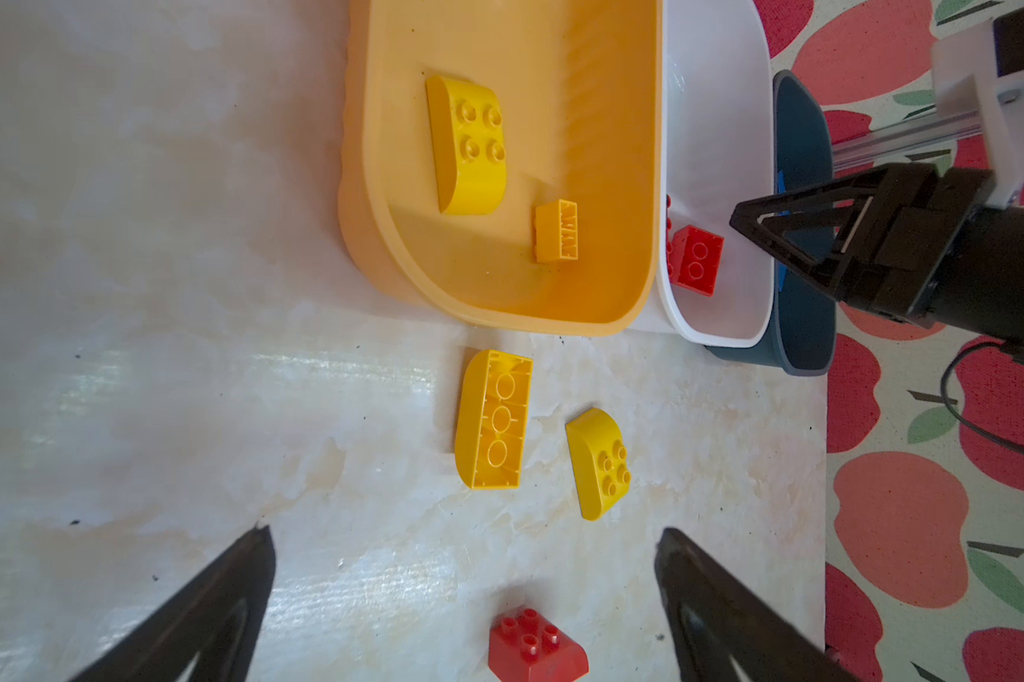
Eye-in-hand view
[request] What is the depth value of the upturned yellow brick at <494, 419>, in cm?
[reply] 21 cm
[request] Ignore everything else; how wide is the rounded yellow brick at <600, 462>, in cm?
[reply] 4 cm
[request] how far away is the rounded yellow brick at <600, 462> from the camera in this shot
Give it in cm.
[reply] 25 cm
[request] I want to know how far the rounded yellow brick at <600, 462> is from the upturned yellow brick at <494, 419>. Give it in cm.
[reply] 9 cm
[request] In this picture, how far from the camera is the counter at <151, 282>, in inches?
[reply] 6 in
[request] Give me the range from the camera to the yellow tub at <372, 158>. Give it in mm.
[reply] 120 mm
